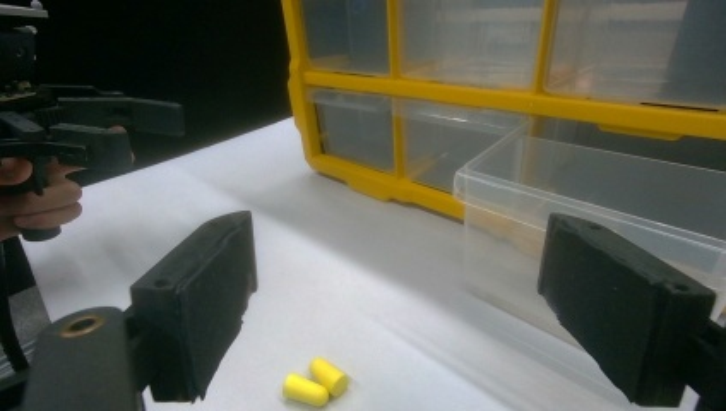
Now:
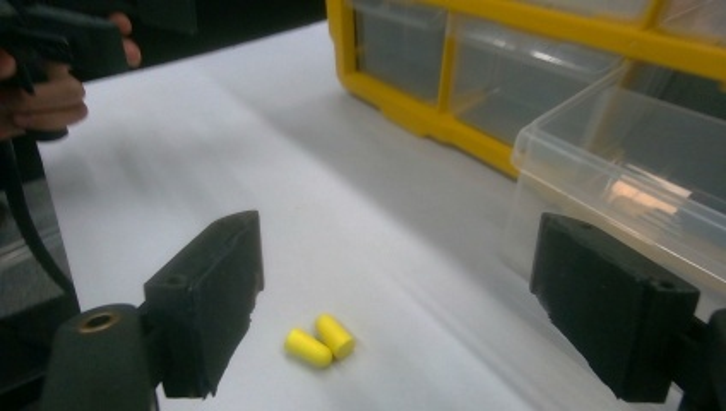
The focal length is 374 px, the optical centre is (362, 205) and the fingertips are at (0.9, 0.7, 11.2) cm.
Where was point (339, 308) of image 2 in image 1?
[329, 351]
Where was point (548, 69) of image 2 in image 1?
[476, 130]
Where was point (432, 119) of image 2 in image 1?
[392, 184]
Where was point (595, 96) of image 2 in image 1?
[512, 144]
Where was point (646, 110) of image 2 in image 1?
[561, 154]
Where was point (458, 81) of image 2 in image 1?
[409, 150]
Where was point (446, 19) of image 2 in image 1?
[390, 103]
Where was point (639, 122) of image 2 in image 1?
[560, 166]
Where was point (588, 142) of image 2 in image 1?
[519, 179]
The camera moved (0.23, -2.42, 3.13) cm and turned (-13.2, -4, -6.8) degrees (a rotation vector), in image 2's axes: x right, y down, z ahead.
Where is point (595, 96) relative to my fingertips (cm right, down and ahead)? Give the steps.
In image 1: (512, 144)
Lens distortion: small
With the camera's turn undone = (512, 144) rotated by (13.2, 4, 6.8) degrees = (566, 69)
Parallax in x = 566 - 595 = -29 px
Pixels from centre = 566 - 362 = 204 px
Depth = (focal length · move right - pixels from centre · move ahead) / parallax = (374 · 0.23 - 204 · 3.13) / (-29) = (86.02 - 638.52) / (-29) = -552.5 / (-29) = 19.1 cm
Right of the camera = (x - centre x) · depth / focal length = (595 - 362) · 19.1 / 374 = 11.9 cm
Down from the camera = (y - centre y) · depth / focal length = (96 - 205) · 19.1 / 374 = -5.6 cm
From the fingertips = (right, down, depth) - fingertips = (11.9, -5.6, 19.1) - (0.9, 0.7, 11.2) = (11.0, -6.3, 7.9) cm
If I closed now, would that point be between the fingertips? no
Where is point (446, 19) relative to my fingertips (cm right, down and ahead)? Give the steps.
In image 1: (390, 103)
Lens distortion: small, but the parallax is too slight for a reliable depth
Estimated depth ≈ 26.5 cm
Right of the camera = (x - centre x) · depth / focal length = (446 - 362) · 26.5 / 374 = 6.0 cm
Down from the camera = (y - centre y) · depth / focal length = (19 - 205) · 26.5 / 374 = -13.2 cm
From the fingertips = (right, down, depth) - fingertips = (6.0, -13.2, 26.5) - (0.9, 0.7, 11.2) = (5.1, -13.9, 15.3) cm
If I closed now, would that point be between the fingertips? no
